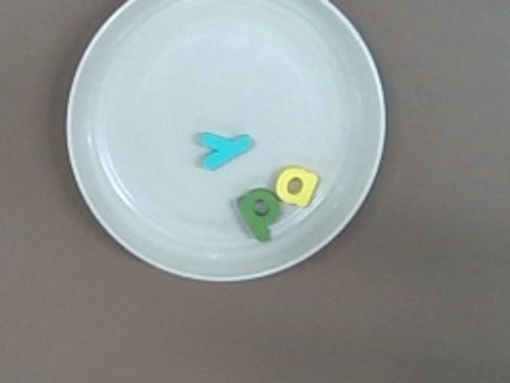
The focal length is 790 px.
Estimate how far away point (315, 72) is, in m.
0.498
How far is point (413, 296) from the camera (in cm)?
54.2
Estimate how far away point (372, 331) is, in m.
0.548
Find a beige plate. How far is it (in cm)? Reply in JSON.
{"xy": [158, 84], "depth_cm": 50.3}
